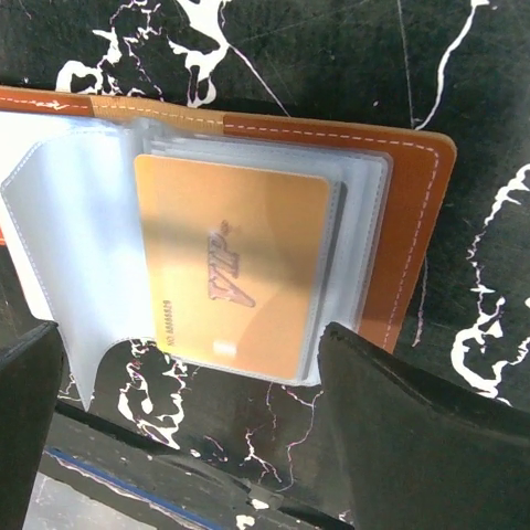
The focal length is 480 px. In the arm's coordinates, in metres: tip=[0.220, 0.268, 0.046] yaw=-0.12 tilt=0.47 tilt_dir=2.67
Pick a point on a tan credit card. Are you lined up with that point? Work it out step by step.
Tan credit card: pixel (234, 220)
Going straight down, the gripper lands at: (207, 302)
Offset right in the image ≈ 0.007 m
Offset up in the image ≈ 0.034 m
Image right, in the arm's axes = (cos(yaw), sin(yaw)) = (cos(-0.12), sin(-0.12)) = (0.993, -0.120)
Image up, in the arm's axes = (-sin(yaw), cos(yaw)) = (0.120, 0.993)
Move = offset right × image right + offset up × image up = 0.007 × (0.993, -0.120) + 0.034 × (0.120, 0.993) = (0.011, 0.033) m
Target = tip + move = (0.220, 0.268) + (0.011, 0.033) = (0.231, 0.301) m
Distance to move = √(0.011² + 0.033²) = 0.035 m
Lined up (within 0.02 m)? 0.035 ≥ 0.02, so no
